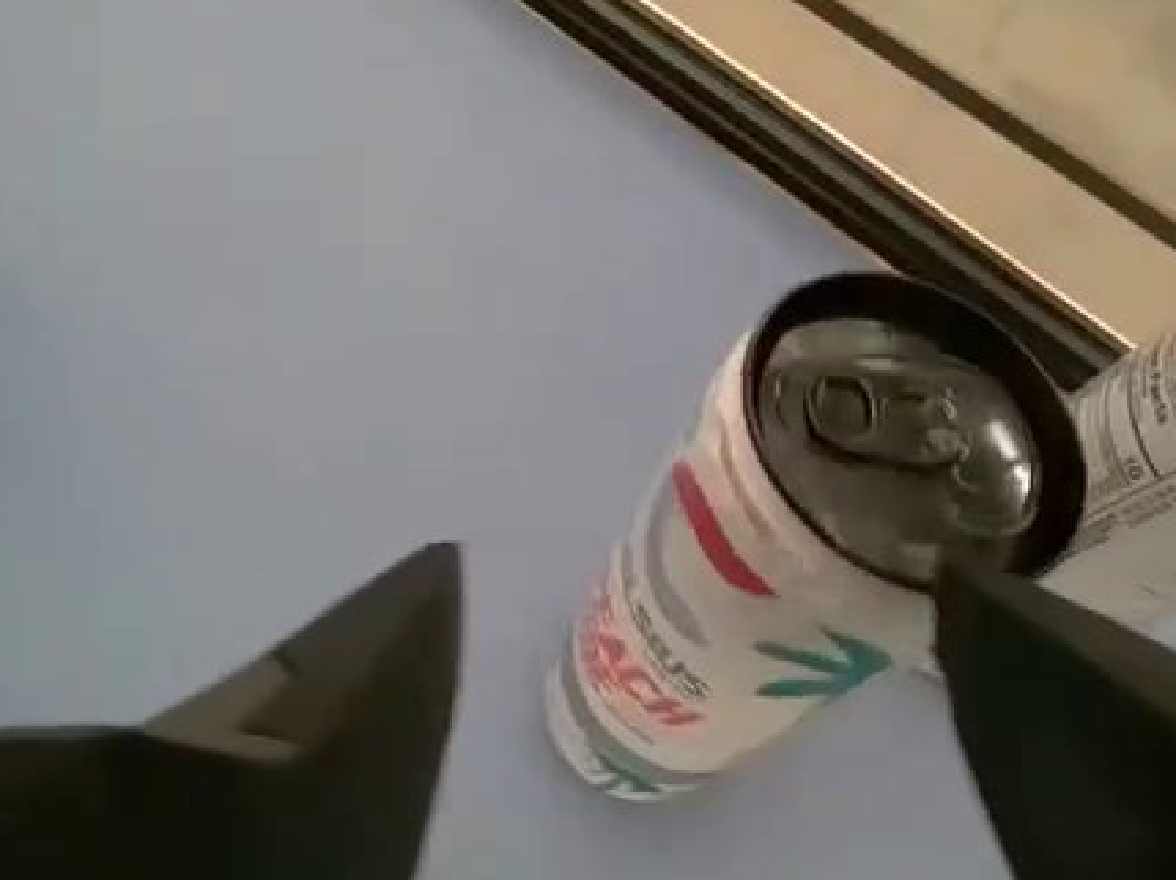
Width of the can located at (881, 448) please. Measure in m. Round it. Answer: 0.05 m.
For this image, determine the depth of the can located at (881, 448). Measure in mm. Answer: 134 mm.
